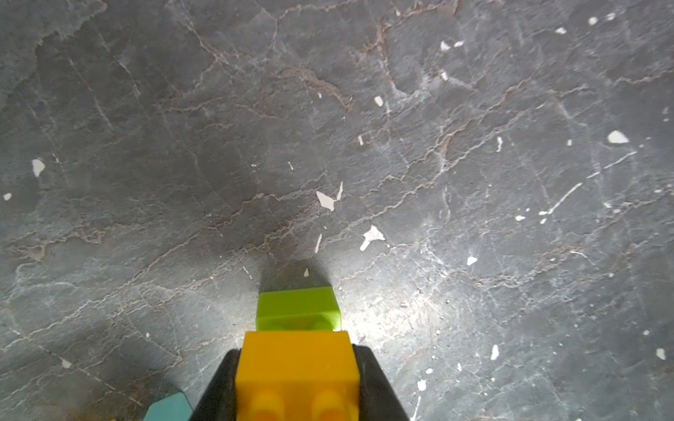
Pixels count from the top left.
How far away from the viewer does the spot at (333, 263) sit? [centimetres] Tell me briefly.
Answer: The camera sees the spot at (333, 263) at a depth of 13.2cm.
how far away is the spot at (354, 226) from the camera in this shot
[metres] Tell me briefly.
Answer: From the viewpoint of this photo, the spot at (354, 226) is 0.130m away.
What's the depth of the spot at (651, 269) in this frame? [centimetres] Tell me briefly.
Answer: The z-distance from the camera to the spot at (651, 269) is 16.2cm.
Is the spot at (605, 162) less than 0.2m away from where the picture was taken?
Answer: Yes
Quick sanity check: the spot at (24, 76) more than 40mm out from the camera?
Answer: Yes
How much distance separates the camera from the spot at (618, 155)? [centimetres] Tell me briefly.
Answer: From the viewpoint of this photo, the spot at (618, 155) is 14.6cm away.
